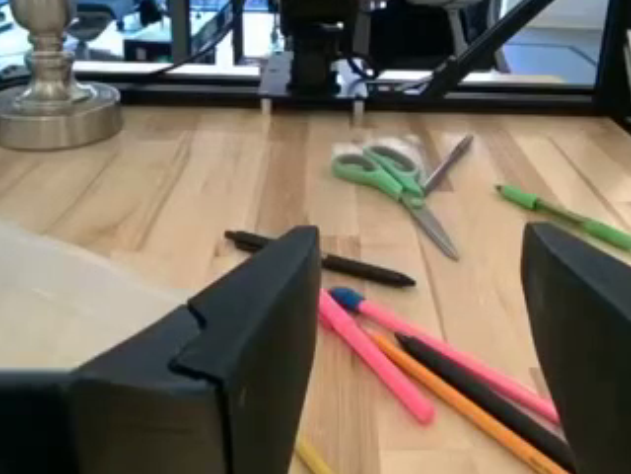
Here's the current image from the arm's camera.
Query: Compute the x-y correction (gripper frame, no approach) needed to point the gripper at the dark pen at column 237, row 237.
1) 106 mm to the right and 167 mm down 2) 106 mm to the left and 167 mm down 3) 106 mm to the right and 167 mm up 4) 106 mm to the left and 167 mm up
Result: 2) 106 mm to the left and 167 mm down
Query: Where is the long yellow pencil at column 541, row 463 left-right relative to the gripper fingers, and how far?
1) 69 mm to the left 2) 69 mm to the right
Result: 2) 69 mm to the right
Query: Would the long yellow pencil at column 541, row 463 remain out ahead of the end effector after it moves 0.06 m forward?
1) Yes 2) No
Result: 1) Yes
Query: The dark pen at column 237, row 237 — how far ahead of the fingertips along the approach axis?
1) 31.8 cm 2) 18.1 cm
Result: 1) 31.8 cm
